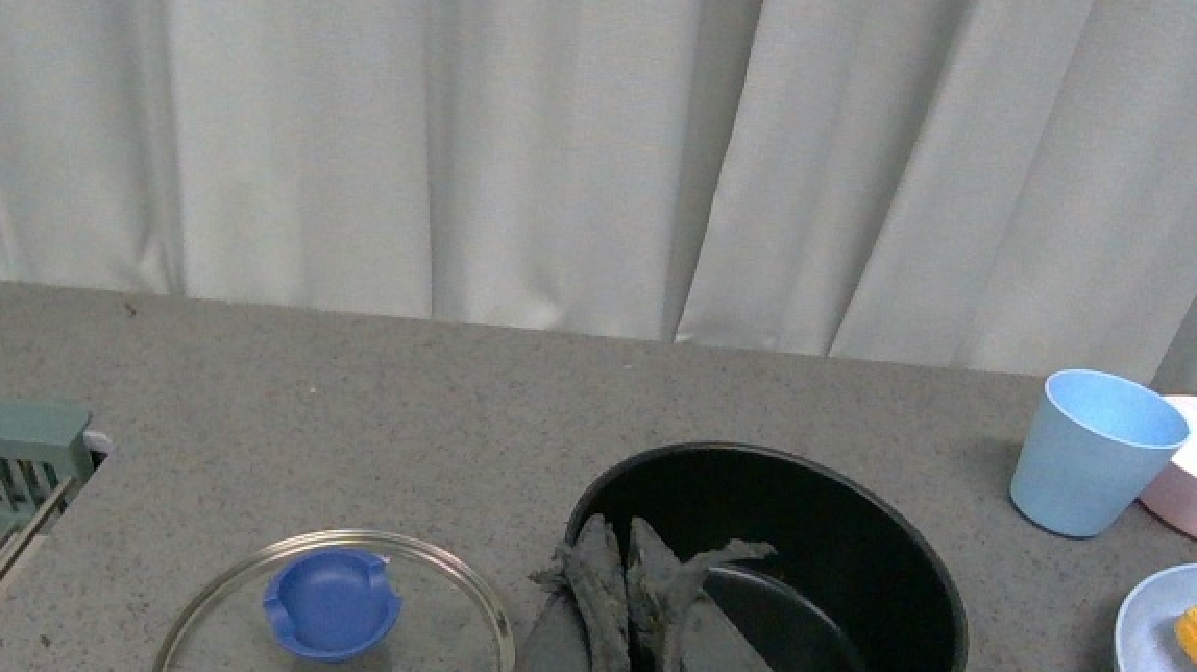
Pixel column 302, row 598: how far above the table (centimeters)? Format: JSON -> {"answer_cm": 5.0}
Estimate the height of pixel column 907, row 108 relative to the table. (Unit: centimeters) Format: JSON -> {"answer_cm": 19.9}
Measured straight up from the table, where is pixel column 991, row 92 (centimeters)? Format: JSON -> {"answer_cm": 22.0}
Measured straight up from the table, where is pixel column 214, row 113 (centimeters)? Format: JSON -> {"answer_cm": 15.7}
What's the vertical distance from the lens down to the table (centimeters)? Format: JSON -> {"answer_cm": 34.5}
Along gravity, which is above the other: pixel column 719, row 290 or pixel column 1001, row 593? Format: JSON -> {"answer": "pixel column 719, row 290"}
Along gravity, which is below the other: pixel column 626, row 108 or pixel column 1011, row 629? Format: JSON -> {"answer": "pixel column 1011, row 629"}
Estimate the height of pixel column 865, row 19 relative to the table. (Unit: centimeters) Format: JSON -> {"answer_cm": 25.3}
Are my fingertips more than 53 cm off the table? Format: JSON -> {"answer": false}
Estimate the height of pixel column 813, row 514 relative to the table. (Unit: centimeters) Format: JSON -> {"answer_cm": 6.3}
